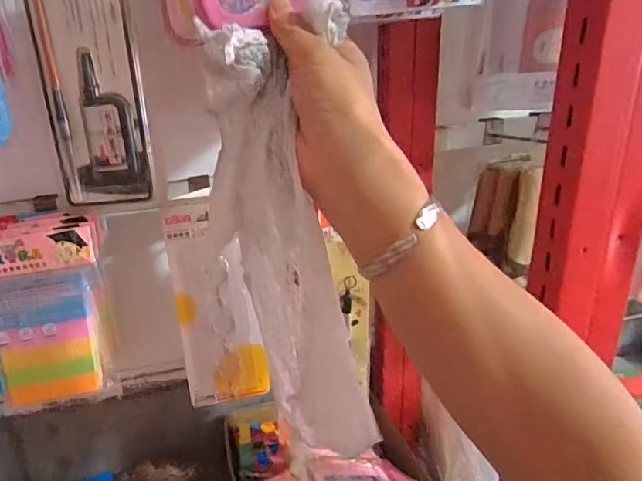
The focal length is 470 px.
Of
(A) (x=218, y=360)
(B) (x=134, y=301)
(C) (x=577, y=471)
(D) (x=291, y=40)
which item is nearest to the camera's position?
(C) (x=577, y=471)

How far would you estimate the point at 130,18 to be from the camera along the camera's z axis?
35.3cm

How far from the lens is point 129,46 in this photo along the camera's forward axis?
1.169 ft

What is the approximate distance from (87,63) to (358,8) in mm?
217

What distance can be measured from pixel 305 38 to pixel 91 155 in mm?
213

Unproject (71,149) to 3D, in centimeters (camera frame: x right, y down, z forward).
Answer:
(-21.0, -7.7, 36.4)

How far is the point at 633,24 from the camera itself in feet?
0.976

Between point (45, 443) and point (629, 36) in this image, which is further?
point (45, 443)

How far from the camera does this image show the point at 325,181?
26.9 cm

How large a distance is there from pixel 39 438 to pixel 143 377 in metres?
0.174

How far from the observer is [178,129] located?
0.416 metres

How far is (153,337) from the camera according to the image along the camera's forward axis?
0.621 meters

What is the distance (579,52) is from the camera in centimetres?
31.0

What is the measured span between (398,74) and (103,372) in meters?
0.449

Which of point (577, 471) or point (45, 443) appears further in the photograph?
point (45, 443)

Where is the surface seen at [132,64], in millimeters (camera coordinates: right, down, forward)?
(-154, -144, 361)

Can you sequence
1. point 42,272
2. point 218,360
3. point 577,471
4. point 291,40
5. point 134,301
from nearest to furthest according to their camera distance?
1. point 577,471
2. point 291,40
3. point 42,272
4. point 218,360
5. point 134,301

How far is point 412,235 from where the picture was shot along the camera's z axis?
260 mm

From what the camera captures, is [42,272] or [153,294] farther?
[153,294]

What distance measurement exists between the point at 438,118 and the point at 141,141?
356 millimetres

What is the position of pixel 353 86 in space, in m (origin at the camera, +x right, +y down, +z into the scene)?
(0.016, -0.086, 0.267)

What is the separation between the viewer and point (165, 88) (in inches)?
15.79

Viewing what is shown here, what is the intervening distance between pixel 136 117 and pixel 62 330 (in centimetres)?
20.6
